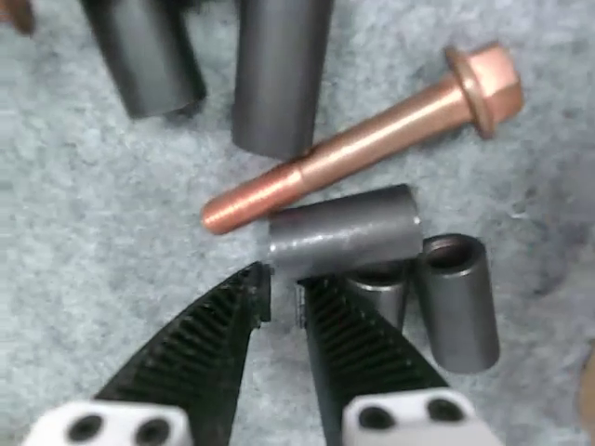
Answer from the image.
Prompt: Tell me if the dark sleeve is wider than 3 centimetres.
Response: no

Prompt: How far is the copper bolt at column 372, row 130 to the dark sleeve at column 344, row 233?
Response: 2.4 centimetres

Prompt: The dark sleeve, length end to end?
Response: 3.5 centimetres

